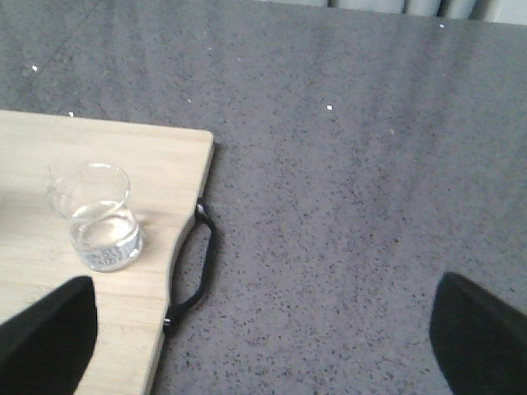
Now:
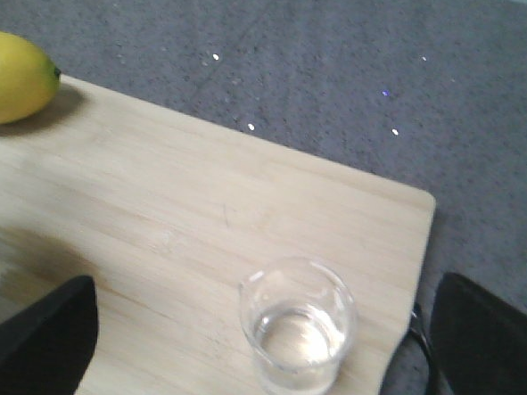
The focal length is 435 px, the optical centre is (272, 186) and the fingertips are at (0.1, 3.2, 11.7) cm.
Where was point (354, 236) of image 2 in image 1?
[154, 167]
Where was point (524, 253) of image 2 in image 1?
[278, 158]
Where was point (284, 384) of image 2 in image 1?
[101, 258]
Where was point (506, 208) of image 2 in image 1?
[267, 134]
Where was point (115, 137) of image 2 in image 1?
out of view
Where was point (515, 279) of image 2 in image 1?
[272, 174]
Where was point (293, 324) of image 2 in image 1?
[105, 223]
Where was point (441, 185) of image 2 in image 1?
[223, 129]
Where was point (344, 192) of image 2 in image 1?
[145, 140]
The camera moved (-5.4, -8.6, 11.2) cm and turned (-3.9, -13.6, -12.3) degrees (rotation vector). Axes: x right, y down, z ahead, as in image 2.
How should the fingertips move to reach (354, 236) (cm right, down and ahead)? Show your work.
Same point in image 1: (154, 167)
Lens distortion: small
With the camera's turn undone = (154, 167) rotated by (3.9, 13.6, 12.3) degrees = (269, 125)
Parallax in y = 125 − 236 = -111 px
Pixels from centre = 125 − 186 = -61 px
Depth = (focal length × move down − pixels from centre × move ahead) ÷ parallax = (435 × (-8.6) − (-61) × 11.2) ÷ (-111) = (-3741 − (-683.2)) ÷ (-111) = -3057.8 ÷ (-111) = 27.5 cm
Right of the camera = (x − centre x) × depth ÷ focal length = (354 − 272) × 27.5 ÷ 435 = 5.2 cm
Down from the camera = (y − centre y) × depth ÷ focal length = (236 − 186) × 27.5 ÷ 435 = 3.2 cm
From the fingertips = (right, down, depth) − fingertips = (5.2, 3.2, 27.5) − (0.1, 3.2, 11.7) = (5.1, 0.0, 15.8) cm
Between the fingers? no
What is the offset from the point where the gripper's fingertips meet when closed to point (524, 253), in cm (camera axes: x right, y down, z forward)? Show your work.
Same point in image 1: (278, 158)
Lens distortion: small
With the camera's turn undone = (278, 158) rotated by (3.9, 13.6, 12.3) degrees = (393, 140)
Parallax in x = 393 − 524 = -131 px
Pixels from centre = 393 − 272 = 121 px
Depth = (focal length × move right − pixels from centre × move ahead) ÷ parallax = (435 × (-5.4) − 121 × 11.2) ÷ (-131) = (-2349 − 1355.2) ÷ (-131) = -3704.2 ÷ (-131) = 28.3 cm
Right of the camera ≈ 16.2 cm
Down from the camera ≈ 4.3 cm
From the fingertips = (right, down, depth) − fingertips = (16.2, 4.3, 28.3) − (0.1, 3.2, 11.7) = (16.1, 1.1, 16.6) cm
Between the fingers? no
